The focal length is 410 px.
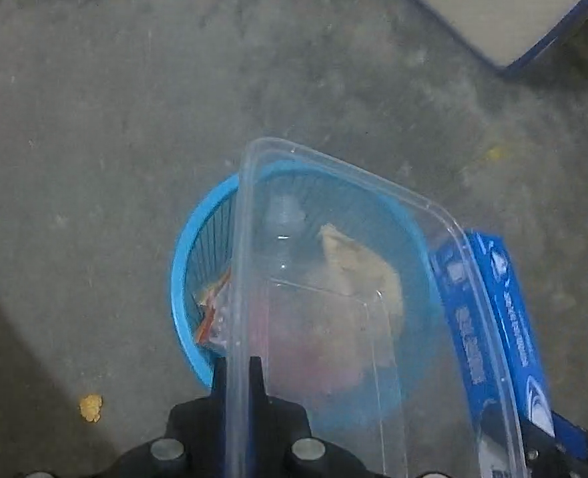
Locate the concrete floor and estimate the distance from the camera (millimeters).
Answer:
[37, 144], 538 millimeters

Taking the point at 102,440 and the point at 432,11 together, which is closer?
the point at 102,440

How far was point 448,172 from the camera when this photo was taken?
0.74 metres

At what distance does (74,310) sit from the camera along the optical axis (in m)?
0.48

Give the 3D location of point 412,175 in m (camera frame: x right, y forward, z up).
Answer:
(0.211, 0.705, 0.114)

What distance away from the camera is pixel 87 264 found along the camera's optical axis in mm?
503

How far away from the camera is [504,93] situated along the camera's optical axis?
2.956 feet

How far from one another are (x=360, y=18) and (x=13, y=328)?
2.956 feet

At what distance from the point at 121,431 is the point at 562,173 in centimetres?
108.8

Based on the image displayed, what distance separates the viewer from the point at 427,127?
0.76 meters

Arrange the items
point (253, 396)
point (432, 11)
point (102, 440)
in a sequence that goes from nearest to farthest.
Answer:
point (253, 396) → point (102, 440) → point (432, 11)

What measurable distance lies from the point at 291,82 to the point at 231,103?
12.6cm

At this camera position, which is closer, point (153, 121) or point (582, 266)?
point (153, 121)

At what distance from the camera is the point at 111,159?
0.56 metres

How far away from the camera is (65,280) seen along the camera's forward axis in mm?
487

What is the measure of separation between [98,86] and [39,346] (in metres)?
0.43

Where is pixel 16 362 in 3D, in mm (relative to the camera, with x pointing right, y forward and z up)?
(-362, 431, -160)

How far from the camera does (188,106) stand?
0.63m

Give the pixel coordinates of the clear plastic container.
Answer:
[324,311]
